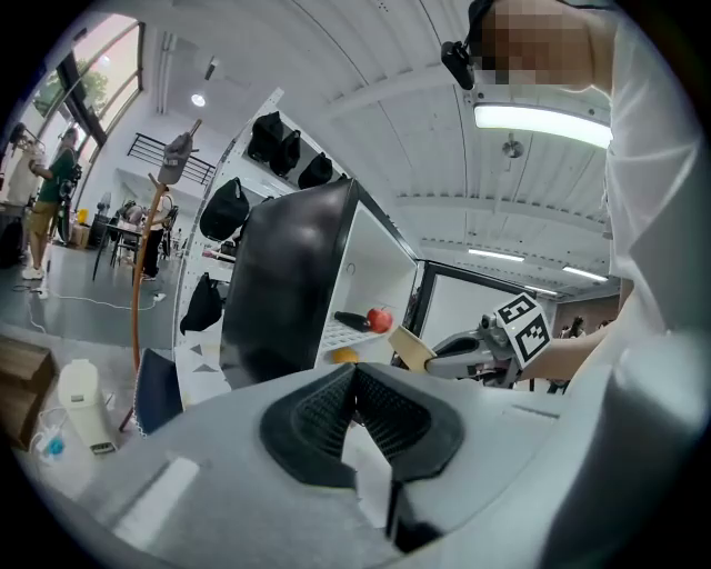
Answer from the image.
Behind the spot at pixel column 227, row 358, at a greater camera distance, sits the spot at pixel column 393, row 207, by 2.757 m.
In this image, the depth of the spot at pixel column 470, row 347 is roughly 0.233 m.
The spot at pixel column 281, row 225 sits 0.278 m from the camera.
